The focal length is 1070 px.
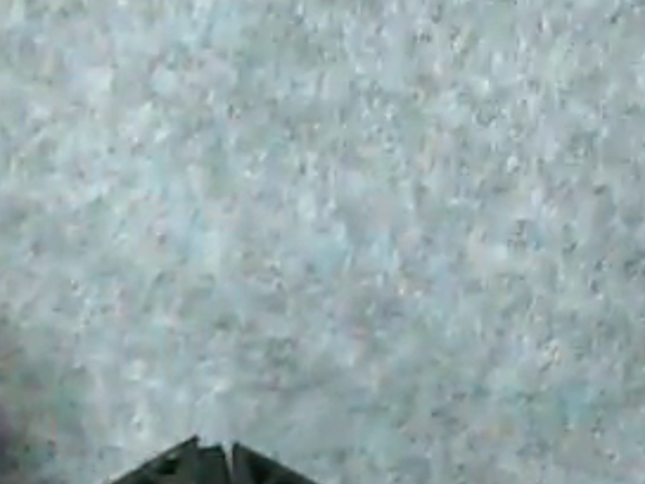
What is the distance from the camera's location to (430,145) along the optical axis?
0.475 feet

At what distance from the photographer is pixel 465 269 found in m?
0.14

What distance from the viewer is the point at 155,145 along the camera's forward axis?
138mm

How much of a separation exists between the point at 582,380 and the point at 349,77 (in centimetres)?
5.2

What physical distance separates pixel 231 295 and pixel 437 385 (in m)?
0.03

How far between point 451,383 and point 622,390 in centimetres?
2.4

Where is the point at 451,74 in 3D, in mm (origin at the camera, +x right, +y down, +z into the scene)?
(17, -22, 146)

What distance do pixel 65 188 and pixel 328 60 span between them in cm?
3.8

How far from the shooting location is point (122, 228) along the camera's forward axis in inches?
5.40

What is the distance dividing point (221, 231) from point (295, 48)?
0.084 feet

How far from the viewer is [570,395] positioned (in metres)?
0.15

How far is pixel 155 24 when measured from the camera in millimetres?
139

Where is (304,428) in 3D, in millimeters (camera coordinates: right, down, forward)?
(-2, 24, 140)

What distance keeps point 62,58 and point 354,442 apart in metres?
0.06

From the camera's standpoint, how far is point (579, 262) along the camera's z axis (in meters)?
0.15

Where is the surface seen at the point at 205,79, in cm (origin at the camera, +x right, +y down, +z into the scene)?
(-1.5, -2.1, 14.0)

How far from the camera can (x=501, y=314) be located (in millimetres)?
145

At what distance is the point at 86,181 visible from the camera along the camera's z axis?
5.38 inches
